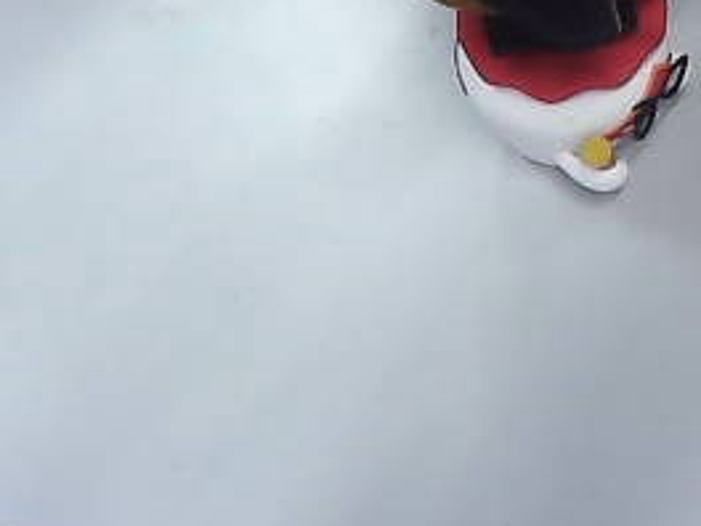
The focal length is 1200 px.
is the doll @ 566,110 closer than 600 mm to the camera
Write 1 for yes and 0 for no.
1

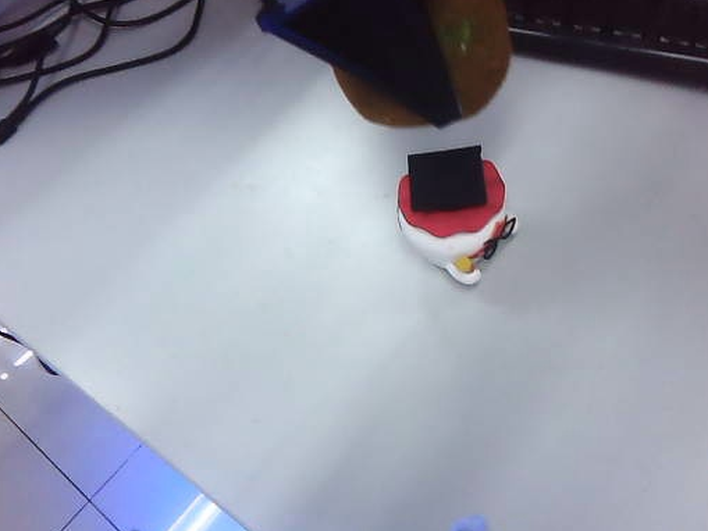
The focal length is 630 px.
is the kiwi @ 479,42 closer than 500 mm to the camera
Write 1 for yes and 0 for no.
1

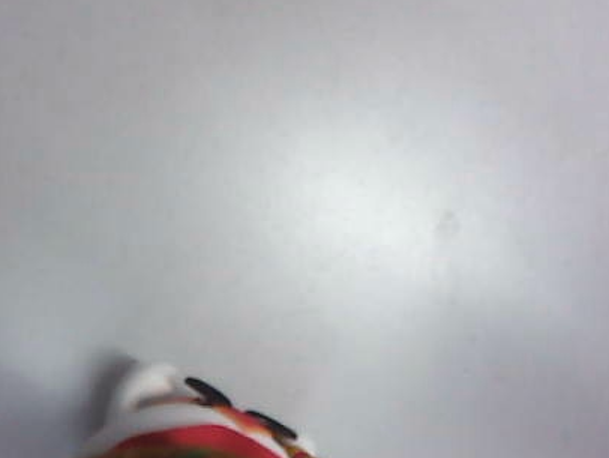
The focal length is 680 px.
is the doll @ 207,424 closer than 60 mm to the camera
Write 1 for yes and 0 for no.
0

